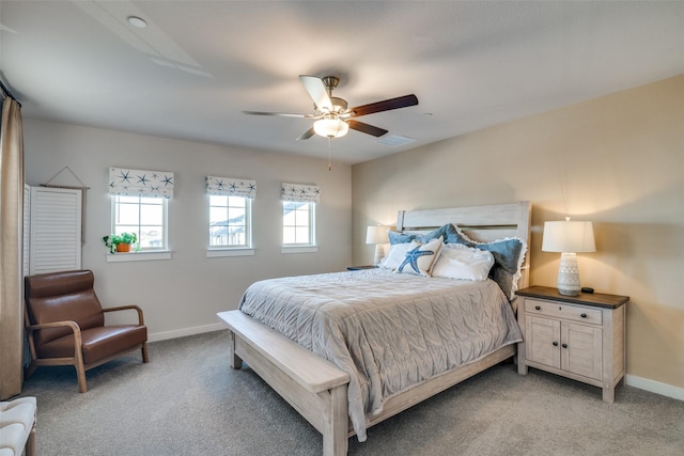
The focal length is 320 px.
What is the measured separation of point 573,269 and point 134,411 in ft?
12.5

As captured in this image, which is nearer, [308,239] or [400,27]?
[400,27]

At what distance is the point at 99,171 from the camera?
3.75 meters

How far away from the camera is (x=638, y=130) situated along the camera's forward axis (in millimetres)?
2771

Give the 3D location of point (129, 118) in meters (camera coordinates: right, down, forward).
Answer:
(-2.26, -1.17, 3.39)

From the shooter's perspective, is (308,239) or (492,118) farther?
(308,239)

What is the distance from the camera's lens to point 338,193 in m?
5.75

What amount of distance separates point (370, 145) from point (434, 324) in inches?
114

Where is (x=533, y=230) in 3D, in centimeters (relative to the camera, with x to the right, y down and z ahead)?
(207, 2, 343)

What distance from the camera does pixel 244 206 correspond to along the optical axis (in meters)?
4.80

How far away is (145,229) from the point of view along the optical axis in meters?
4.10

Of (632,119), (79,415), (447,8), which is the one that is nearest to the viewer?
(447,8)

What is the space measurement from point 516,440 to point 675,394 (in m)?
1.64

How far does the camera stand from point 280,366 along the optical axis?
204 cm

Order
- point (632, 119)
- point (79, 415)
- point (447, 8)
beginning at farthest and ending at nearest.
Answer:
point (632, 119) > point (79, 415) > point (447, 8)

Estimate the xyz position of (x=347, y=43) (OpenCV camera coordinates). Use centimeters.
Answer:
(4, -120, 207)

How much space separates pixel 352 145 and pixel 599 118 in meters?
2.79

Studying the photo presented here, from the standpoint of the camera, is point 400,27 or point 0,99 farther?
point 0,99

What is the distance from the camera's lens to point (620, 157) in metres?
2.87

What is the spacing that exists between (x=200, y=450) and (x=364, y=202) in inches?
169

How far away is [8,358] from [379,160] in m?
4.87

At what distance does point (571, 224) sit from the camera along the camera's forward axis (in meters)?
2.77

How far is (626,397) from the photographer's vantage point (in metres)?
2.60
